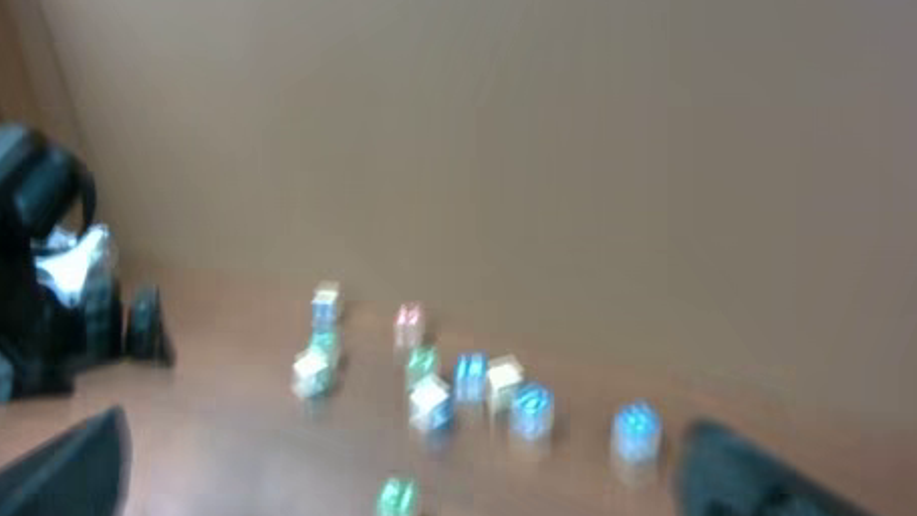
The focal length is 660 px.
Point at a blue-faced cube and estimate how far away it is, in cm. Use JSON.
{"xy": [470, 369], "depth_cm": 67.8}
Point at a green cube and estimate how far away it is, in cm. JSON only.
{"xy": [398, 500], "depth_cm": 53.6}
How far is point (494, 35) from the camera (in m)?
0.610
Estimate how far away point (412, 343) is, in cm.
77.6
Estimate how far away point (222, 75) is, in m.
0.816
